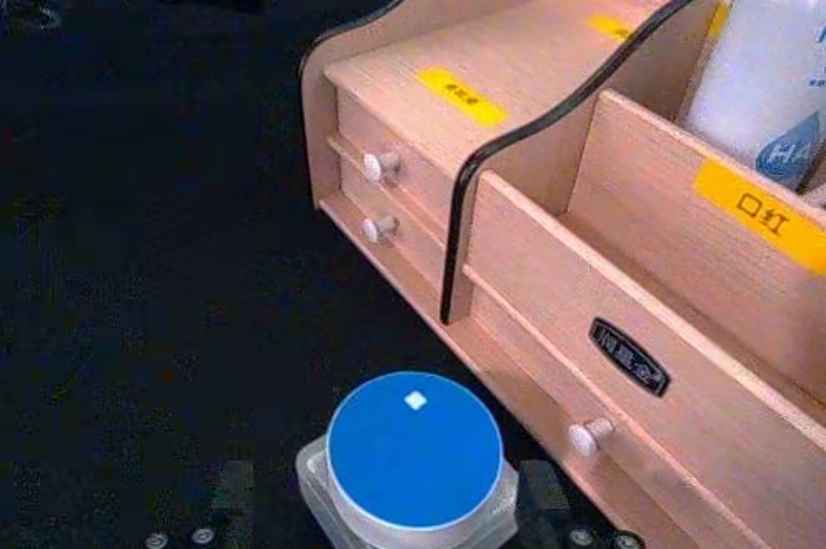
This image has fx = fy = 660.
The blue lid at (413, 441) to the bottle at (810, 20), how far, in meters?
Approximately 0.169 m.

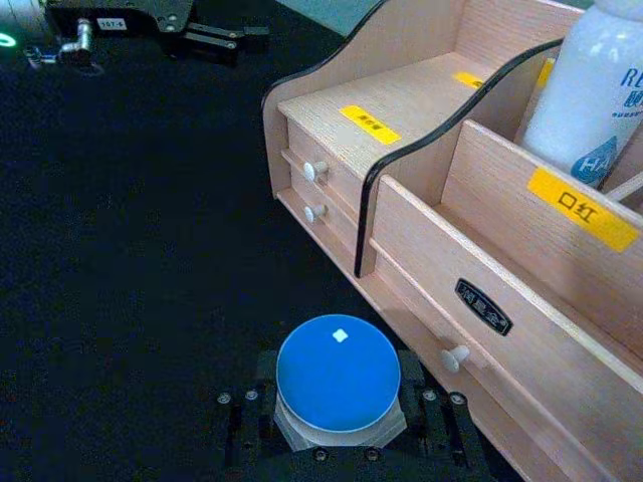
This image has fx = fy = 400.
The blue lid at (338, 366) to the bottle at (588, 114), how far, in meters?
Approximately 0.154 m.

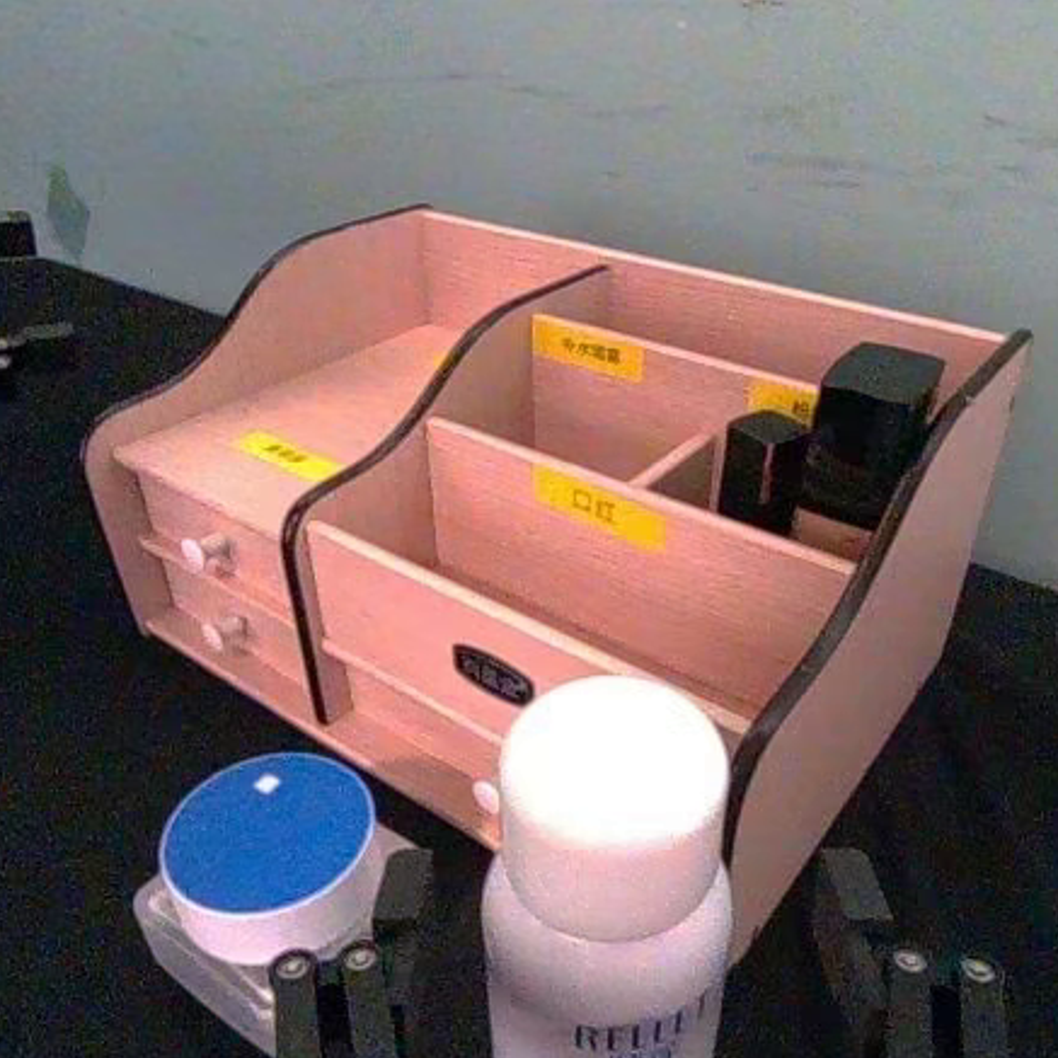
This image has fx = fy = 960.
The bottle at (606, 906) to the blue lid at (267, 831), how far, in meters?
Approximately 0.135 m.

